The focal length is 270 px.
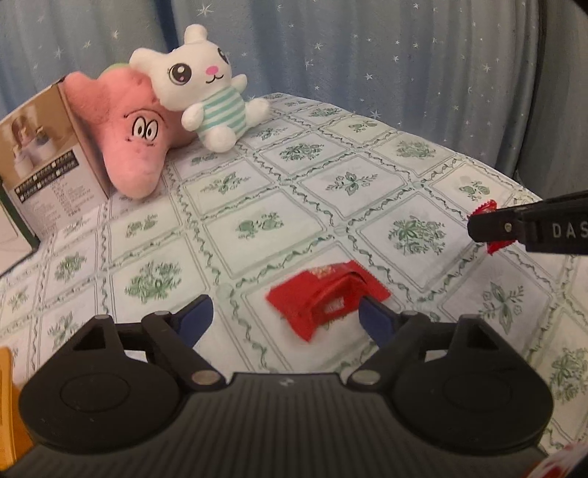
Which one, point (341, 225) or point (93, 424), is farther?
point (341, 225)

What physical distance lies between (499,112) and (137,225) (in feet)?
3.680

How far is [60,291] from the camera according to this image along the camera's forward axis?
0.209 metres

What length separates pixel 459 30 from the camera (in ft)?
1.838

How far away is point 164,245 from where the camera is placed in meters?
0.236

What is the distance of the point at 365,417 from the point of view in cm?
4.7

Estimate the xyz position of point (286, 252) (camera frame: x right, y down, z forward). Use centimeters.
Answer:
(-0.2, 1.4, 21.2)

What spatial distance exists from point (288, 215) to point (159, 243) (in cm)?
12.3

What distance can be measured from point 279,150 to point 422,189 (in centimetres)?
17.7

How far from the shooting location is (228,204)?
0.869 ft

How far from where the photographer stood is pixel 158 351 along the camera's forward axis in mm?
72

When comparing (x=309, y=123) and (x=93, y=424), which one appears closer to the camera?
(x=93, y=424)

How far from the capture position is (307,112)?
0.423 metres

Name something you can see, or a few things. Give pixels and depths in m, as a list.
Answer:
- bench [257,228]: 0.234 m
- flat packet [326,300]: 0.157 m

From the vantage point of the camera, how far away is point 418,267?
0.611ft

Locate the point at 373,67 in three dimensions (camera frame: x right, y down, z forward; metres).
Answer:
(0.224, -0.441, 0.607)

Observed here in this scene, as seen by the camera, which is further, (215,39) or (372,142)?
(215,39)

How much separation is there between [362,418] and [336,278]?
0.112 meters
